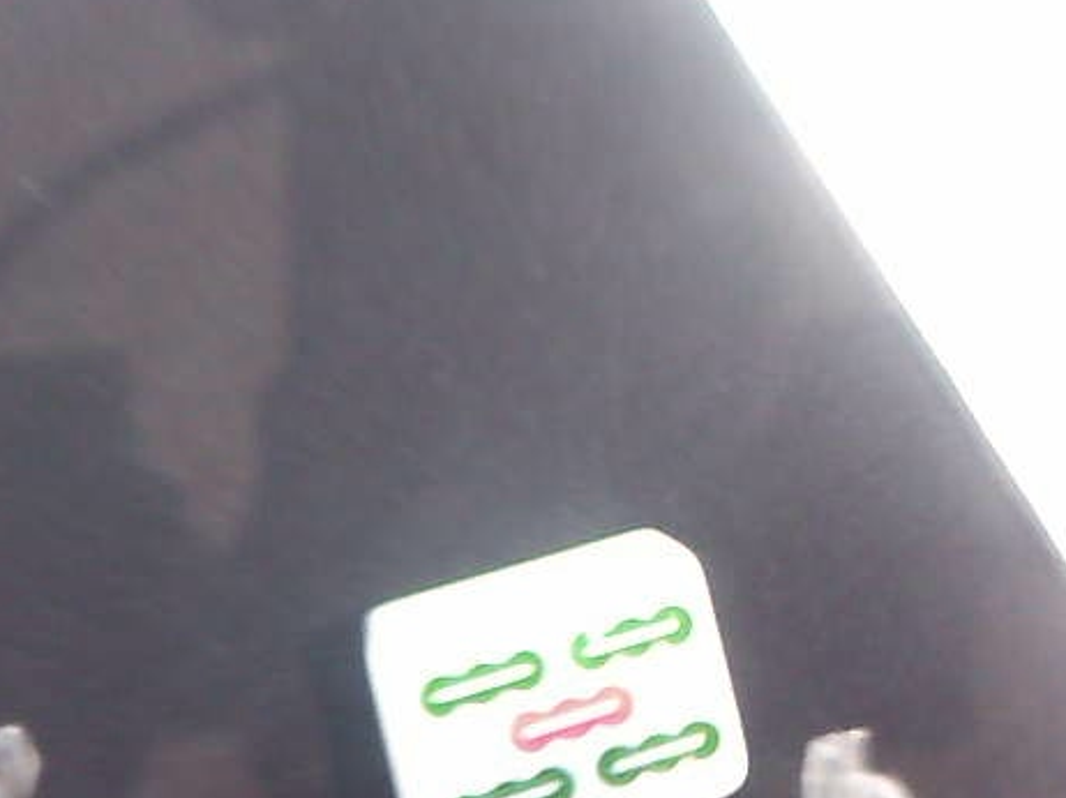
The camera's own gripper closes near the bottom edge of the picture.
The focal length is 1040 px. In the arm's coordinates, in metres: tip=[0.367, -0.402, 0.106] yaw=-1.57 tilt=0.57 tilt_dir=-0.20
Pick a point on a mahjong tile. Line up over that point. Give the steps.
Mahjong tile: pixel (552, 690)
Where the gripper would land: (401, 690)
Gap right in the picture ≈ 0.019 m
Gap up in the picture ≈ 0.000 m
Picture right, in the arm's axes = (cos(yaw), sin(yaw)) = (cos(-1.57), sin(-1.57)) = (0.001, -1.000)
Picture up, in the arm's axes = (-sin(yaw), cos(yaw)) = (1.000, 0.001)
Move = gap right * picture right + gap up * picture up = 0.019 * (0.001, -1.000) + 0.000 * (1.000, 0.001) = (0.000, -0.019) m
Target = tip + move = (0.367, -0.402) + (0.000, -0.019) = (0.367, -0.421) m
Length of the move = sqrt(0.000^2 + (-0.019)^2) = 0.019 m
Already lined up (within 0.02 m)? 0.019 < 0.02, so yes
